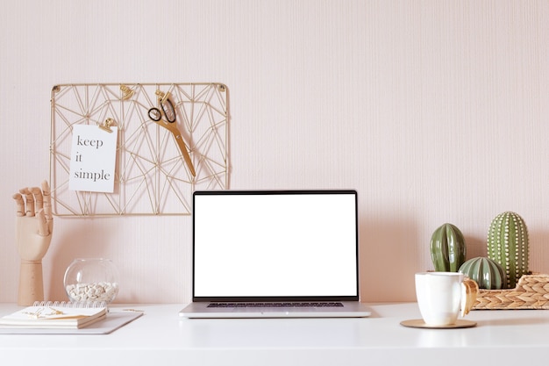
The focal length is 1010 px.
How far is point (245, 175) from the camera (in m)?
2.245
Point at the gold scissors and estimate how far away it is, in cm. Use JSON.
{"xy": [170, 125], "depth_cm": 222.7}
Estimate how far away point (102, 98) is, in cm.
227.1
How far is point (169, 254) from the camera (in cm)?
224.0
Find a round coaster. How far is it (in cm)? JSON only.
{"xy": [425, 326], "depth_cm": 183.3}
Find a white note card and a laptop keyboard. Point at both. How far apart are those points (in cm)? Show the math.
White note card: at (93, 159), depth ~ 225.2 cm
Laptop keyboard: at (281, 304), depth ~ 207.0 cm
Offset across the image ~ 51.8 cm
Depth offset = 225.2 - 207.0 = 18.2 cm
Distance = sqrt(offset across the image**2 + depth offset**2) = sqrt(51.8**2 + 18.2**2) = 54.9 cm
